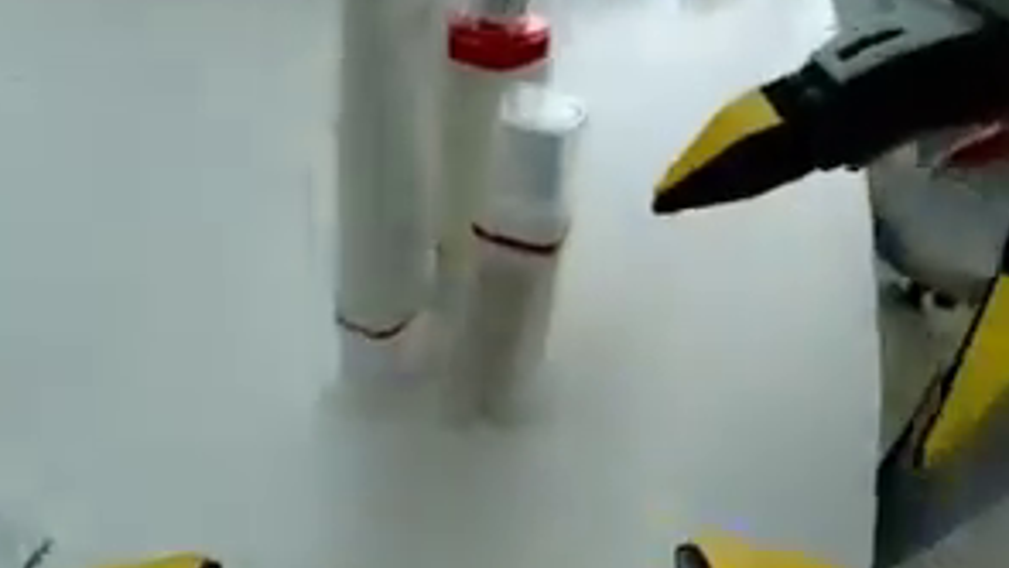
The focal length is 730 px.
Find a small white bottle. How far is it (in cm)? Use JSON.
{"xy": [507, 292], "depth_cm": 23.0}
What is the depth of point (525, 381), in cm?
25.9
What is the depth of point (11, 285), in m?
0.300
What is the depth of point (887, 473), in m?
0.254
